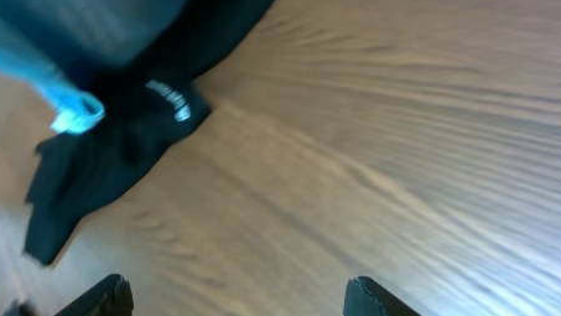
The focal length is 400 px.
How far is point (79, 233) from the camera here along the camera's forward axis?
1.669 ft

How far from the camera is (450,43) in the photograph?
1.244 ft

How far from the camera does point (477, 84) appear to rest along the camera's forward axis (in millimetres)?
353

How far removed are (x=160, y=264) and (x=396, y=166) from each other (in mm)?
264

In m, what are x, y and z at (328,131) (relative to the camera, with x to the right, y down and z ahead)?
(0.046, -0.026, 0.399)

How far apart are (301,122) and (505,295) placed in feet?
0.738

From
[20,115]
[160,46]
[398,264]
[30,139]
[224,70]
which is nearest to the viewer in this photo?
[398,264]

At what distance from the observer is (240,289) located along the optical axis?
374 mm

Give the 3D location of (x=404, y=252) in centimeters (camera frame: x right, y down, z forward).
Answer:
(9.5, 7.3, 32.5)

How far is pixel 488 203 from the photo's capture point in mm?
313

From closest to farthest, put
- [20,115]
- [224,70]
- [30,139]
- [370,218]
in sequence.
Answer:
1. [370,218]
2. [224,70]
3. [30,139]
4. [20,115]

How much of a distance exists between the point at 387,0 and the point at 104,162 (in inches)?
15.39

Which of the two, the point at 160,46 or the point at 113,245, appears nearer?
the point at 113,245

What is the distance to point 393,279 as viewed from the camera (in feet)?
1.051

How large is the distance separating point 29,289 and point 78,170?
6.82 inches

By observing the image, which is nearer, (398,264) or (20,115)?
(398,264)

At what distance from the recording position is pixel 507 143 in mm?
325

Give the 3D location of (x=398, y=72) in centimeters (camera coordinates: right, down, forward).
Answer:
(11.0, -8.1, 39.2)

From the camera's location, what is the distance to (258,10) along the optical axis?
51.0 centimetres

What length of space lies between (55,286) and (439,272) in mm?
451

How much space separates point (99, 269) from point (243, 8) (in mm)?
377

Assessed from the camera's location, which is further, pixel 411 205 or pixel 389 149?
pixel 389 149

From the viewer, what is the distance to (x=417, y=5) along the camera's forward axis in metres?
0.412
